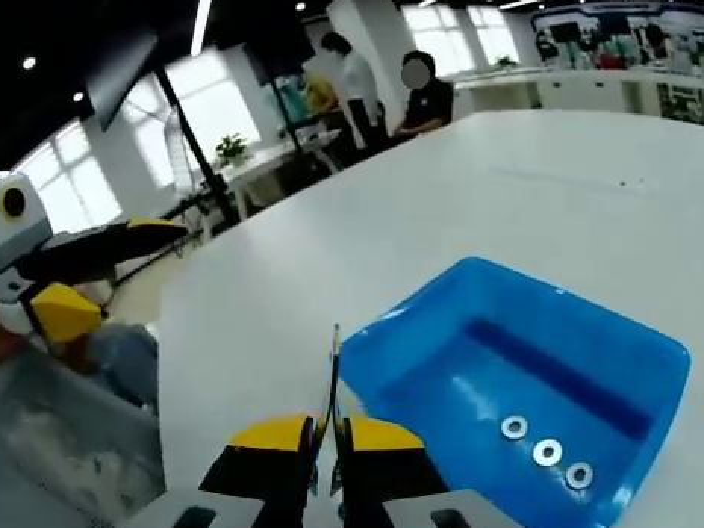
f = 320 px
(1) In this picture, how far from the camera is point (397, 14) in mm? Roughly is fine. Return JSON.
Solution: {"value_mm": 3152}
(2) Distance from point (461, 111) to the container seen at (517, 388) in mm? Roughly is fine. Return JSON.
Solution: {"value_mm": 3007}
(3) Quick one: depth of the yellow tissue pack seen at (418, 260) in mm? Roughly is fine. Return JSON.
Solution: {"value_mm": null}
